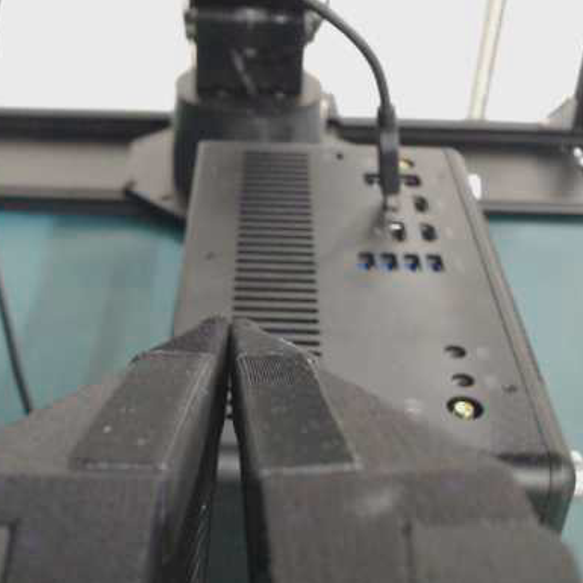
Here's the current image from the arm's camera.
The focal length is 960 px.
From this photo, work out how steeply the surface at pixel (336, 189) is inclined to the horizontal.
4 deg
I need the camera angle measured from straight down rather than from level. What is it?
58 deg
